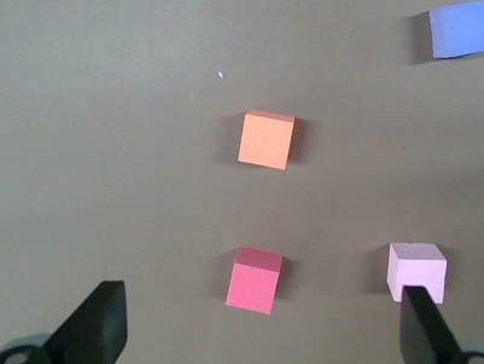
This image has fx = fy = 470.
If the image were cropped to keep only x < width / 2, would the pale pink block at (x=417, y=265) be cut out?

yes

Sweeping your eyes across this photo in one direction, from which side, left or right, should you start so that the pale pink block at (x=417, y=265) is seen before the pink cube at (x=256, y=266)?

right

To guide a person at the camera from the purple block at (x=462, y=27) to the pink cube at (x=256, y=266), do I say go right or left?

left

A tray lid slides in from the camera's right side. Which is hidden first: the purple block at (x=462, y=27) or the orange block at (x=267, y=133)?

the purple block

